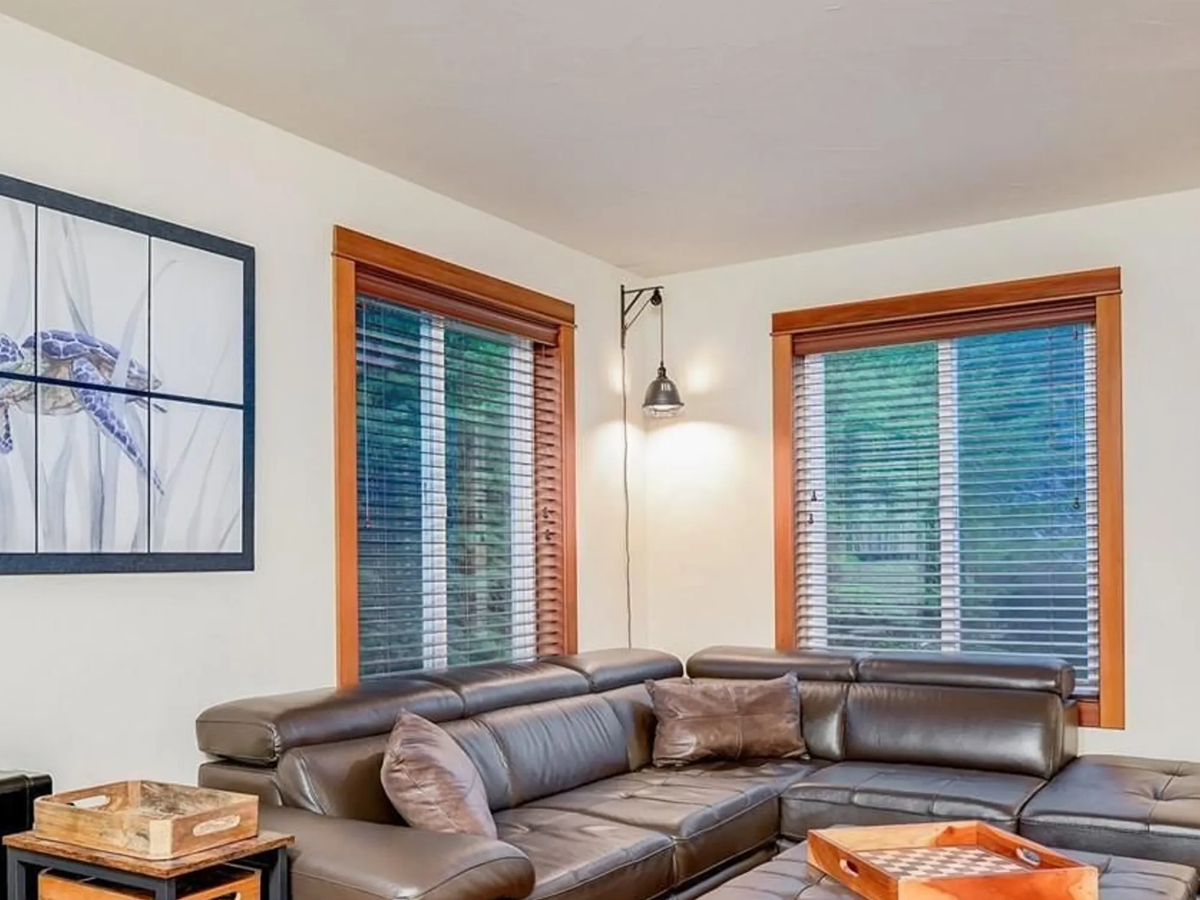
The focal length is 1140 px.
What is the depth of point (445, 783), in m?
3.035
